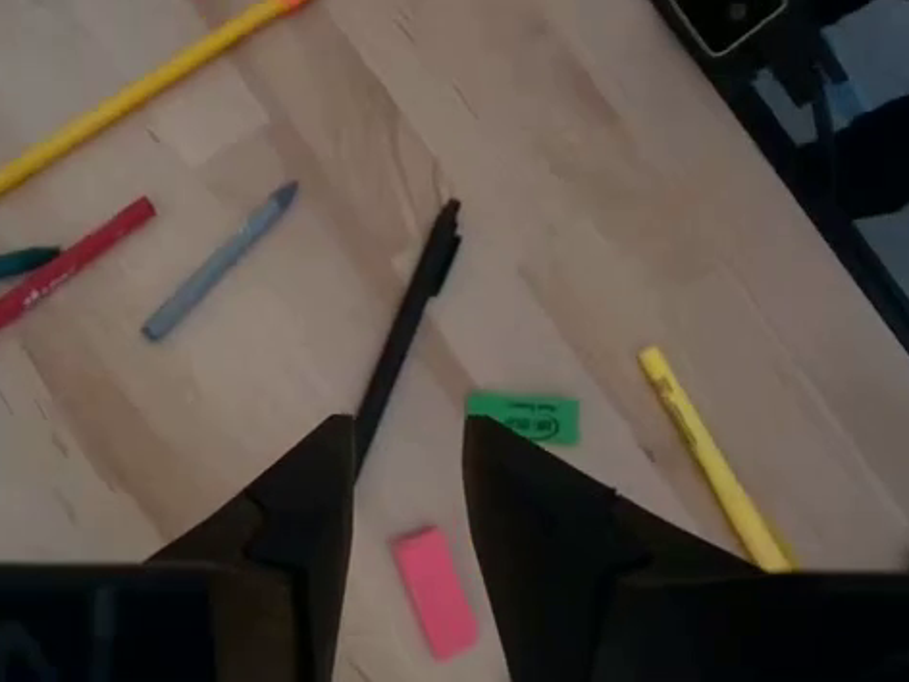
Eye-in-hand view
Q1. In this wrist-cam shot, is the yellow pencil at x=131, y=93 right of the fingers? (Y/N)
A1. N

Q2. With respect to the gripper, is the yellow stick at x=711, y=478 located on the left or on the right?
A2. right

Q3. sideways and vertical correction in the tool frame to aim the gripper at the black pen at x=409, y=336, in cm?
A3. 0.8 cm to the right, 3.2 cm down

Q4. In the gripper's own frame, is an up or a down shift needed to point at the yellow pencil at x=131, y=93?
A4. up

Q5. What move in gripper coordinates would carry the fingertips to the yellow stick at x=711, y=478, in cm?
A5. 14.4 cm to the right, 9.6 cm down, 14.2 cm forward

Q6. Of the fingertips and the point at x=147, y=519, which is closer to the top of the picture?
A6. the fingertips

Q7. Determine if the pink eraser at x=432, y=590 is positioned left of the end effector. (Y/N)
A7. N

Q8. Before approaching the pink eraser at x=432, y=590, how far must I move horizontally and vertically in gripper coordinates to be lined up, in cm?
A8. 1.6 cm to the right, 12.2 cm down

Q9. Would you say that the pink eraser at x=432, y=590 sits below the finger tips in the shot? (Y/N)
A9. Y

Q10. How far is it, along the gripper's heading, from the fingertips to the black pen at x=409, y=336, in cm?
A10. around 14.9 cm

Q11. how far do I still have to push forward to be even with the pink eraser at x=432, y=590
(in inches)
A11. around 4.0 in

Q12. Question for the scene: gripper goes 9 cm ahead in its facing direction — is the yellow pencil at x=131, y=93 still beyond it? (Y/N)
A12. Y

